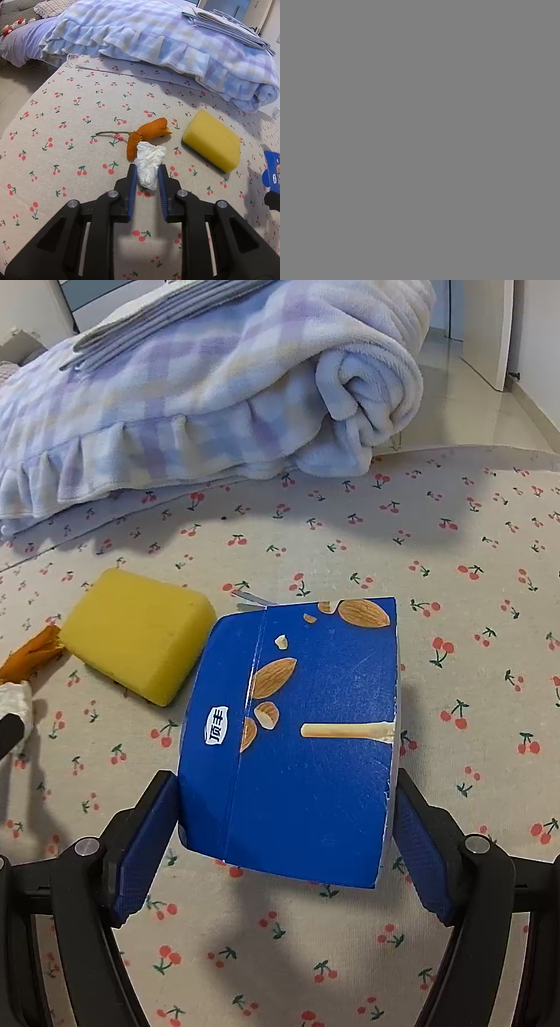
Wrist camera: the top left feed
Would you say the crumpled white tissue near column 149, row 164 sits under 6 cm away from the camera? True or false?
false
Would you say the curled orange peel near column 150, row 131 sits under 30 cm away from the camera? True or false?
true
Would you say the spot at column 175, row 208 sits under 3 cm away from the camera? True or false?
false
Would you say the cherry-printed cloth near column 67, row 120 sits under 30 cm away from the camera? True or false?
true
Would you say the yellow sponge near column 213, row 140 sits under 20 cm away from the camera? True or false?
true
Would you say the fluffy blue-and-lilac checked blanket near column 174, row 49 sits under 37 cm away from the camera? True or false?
true
